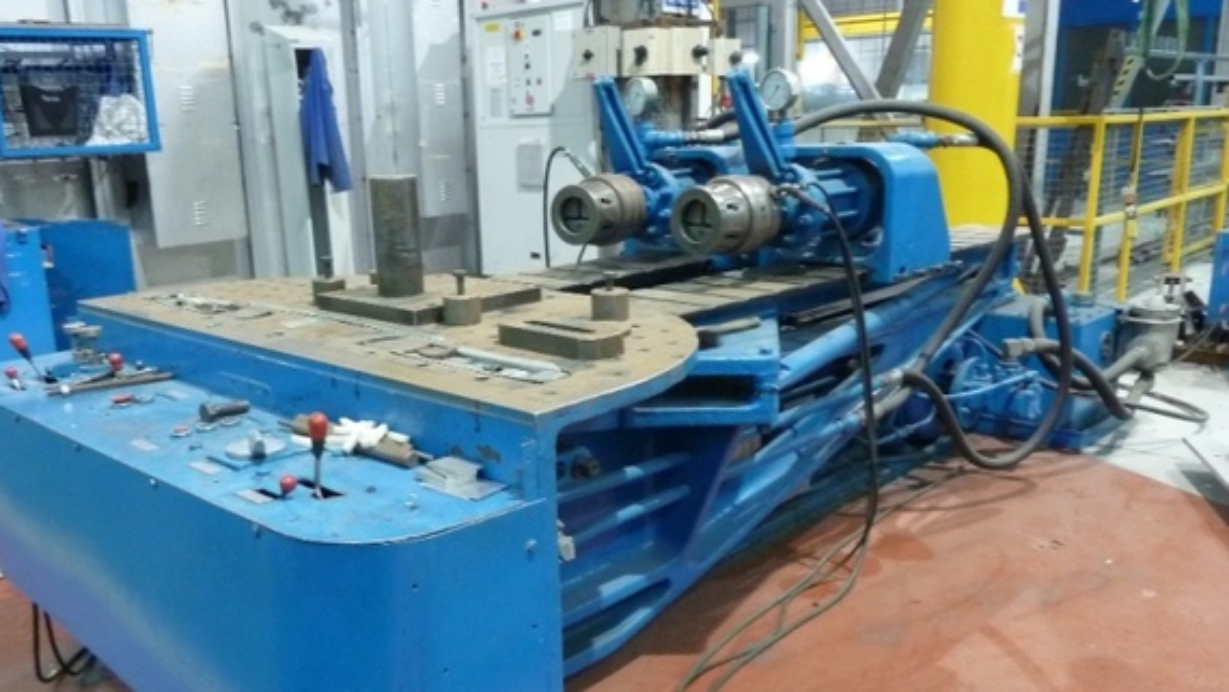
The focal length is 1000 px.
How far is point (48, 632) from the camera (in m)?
2.85
